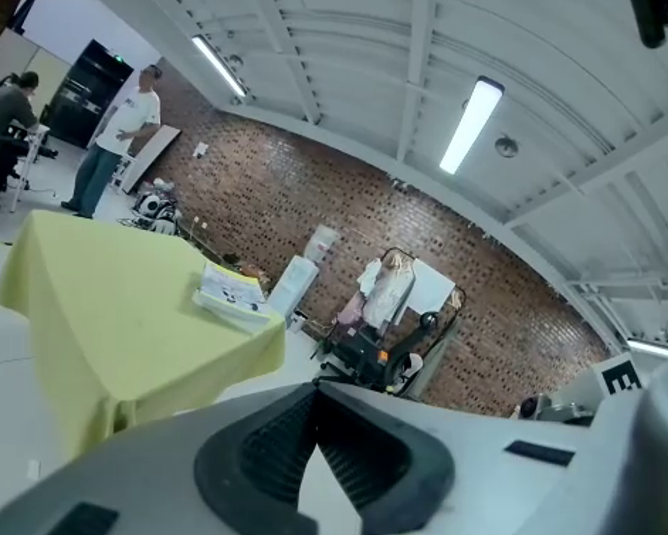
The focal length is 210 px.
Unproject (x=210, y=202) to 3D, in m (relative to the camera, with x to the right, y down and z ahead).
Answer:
(-2.090, -1.152, 3.263)

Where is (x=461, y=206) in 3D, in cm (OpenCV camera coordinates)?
(171.6, -82.8, 265.7)

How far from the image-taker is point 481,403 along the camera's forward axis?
2334 millimetres

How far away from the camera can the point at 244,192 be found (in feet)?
10.428

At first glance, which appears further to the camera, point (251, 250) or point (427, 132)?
point (251, 250)

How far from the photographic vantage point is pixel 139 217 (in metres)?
2.552

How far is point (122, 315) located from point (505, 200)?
140.05 inches

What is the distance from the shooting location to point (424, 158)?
279.1 centimetres

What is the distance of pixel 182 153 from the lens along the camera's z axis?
3507mm

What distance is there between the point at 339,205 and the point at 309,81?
1.787 meters

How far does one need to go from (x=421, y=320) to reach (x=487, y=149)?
76.33 inches

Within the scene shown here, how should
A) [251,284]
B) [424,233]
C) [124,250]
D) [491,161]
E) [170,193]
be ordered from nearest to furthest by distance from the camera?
[124,250] < [251,284] < [491,161] < [424,233] < [170,193]

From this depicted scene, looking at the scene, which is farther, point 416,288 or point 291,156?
point 291,156

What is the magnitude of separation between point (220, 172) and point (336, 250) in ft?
8.262

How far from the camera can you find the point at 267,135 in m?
3.247

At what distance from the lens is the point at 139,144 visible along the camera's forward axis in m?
3.598

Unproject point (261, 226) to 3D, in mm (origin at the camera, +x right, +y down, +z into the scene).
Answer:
(-1071, -626, 3065)

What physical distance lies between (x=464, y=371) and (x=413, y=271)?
1612mm

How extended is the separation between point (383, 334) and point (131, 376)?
7.307 feet

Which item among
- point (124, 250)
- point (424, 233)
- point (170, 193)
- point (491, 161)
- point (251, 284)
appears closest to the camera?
point (124, 250)

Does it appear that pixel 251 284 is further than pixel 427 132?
No

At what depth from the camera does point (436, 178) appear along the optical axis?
2751 millimetres

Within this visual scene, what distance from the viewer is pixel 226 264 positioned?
2.530 metres
